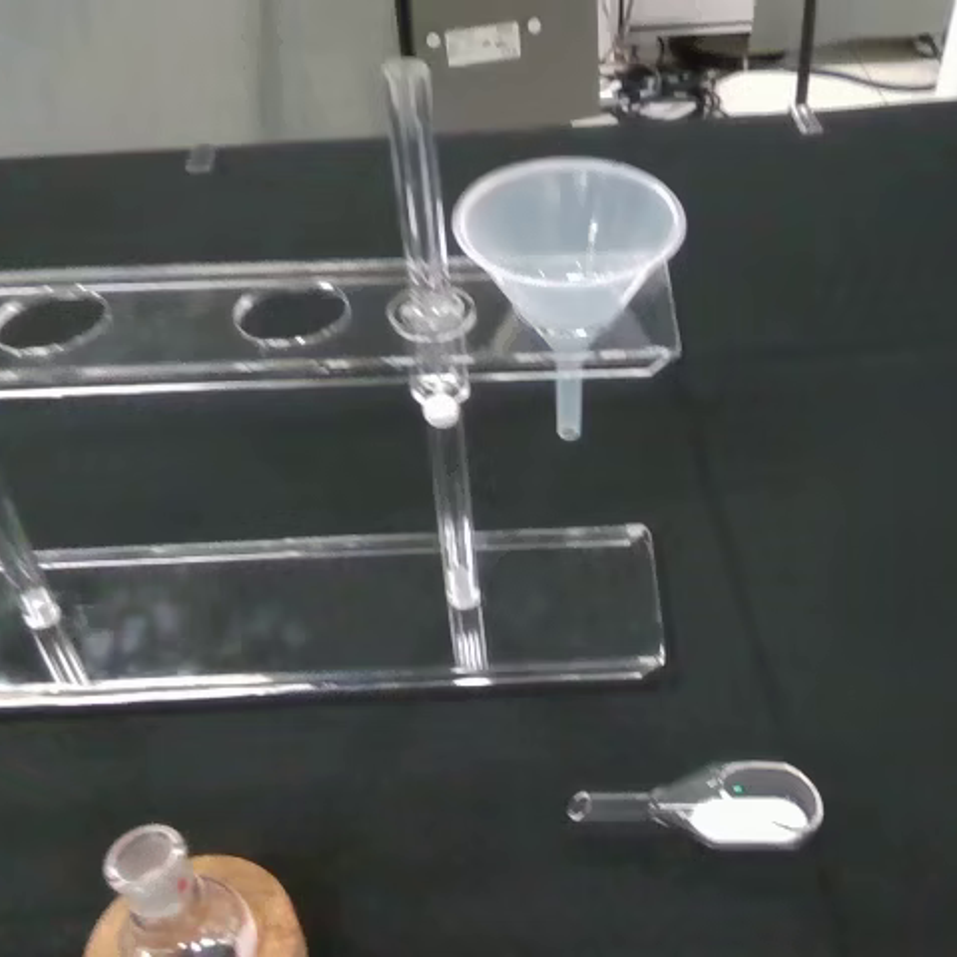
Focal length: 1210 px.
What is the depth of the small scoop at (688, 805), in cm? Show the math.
Real size: about 10.8 cm
Opposite edges: (569, 805), (822, 805)
Size in pixels = 822 - 569 = 253 px
Distance from the camera = focal length * real size / size in pixels = 1210 * 10.8 / 253 = 51.7 cm
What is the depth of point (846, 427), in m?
0.725
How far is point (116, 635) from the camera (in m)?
0.608
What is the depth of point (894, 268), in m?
0.855
